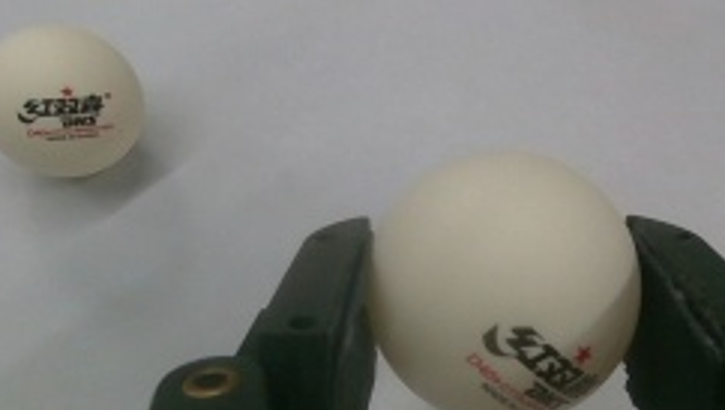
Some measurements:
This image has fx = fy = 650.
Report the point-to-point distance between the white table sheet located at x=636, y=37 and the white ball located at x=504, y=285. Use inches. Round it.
Close to 9 inches.

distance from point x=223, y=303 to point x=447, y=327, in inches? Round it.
That's roughly 5 inches.

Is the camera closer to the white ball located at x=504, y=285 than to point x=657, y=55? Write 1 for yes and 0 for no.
1

